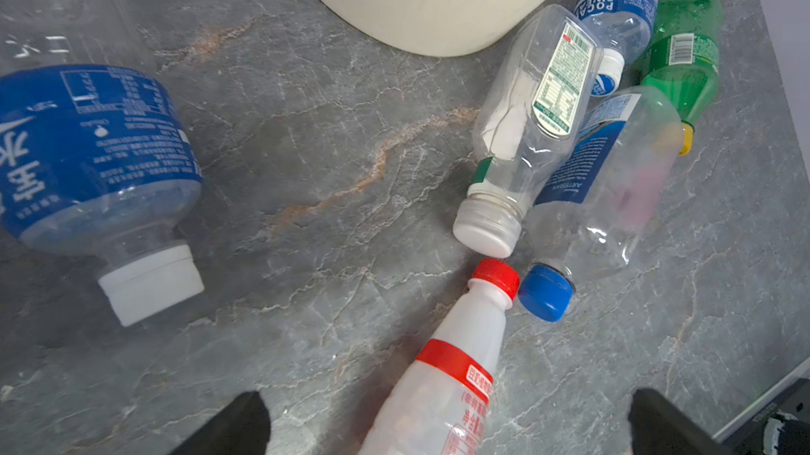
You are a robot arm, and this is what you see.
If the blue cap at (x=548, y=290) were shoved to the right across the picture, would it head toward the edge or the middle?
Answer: The edge.
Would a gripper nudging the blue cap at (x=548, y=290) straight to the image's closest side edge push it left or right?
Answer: Right.
